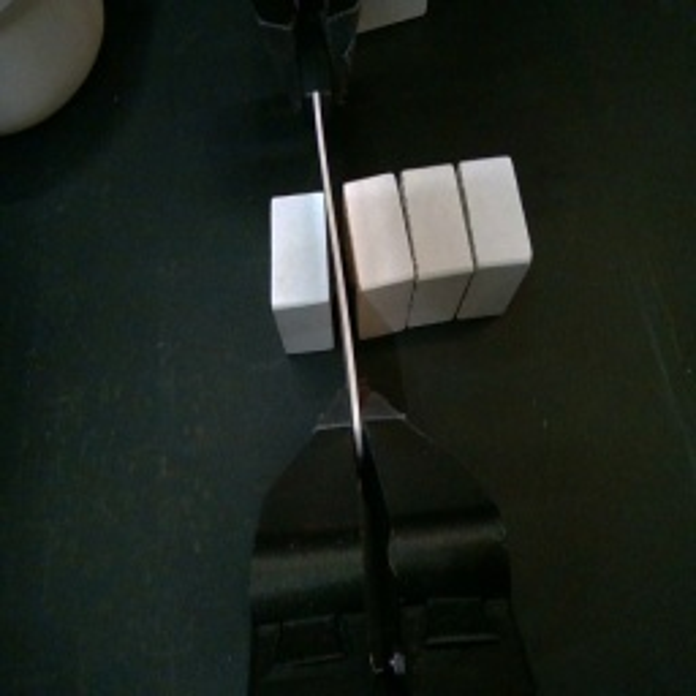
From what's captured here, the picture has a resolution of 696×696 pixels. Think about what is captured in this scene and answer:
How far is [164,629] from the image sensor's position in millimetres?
161

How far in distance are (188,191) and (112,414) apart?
0.087 meters

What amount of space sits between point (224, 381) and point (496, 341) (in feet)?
0.391

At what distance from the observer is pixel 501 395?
0.181 meters

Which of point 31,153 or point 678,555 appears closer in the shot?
point 678,555

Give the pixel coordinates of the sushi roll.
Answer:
(428, 248)

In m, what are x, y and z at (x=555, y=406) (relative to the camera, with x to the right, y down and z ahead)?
(0.087, 0.018, 0.179)

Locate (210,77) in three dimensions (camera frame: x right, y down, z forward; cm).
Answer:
(-7.4, -11.0, 22.6)

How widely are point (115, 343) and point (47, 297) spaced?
4.0 centimetres

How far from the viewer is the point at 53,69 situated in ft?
0.679

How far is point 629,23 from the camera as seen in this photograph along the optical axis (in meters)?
0.230

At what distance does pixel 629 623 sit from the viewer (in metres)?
0.158

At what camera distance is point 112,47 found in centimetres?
23.3

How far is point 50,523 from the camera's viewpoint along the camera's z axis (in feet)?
0.563

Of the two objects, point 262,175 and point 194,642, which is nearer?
point 194,642

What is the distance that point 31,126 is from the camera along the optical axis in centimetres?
22.0

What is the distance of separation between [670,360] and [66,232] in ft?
0.921
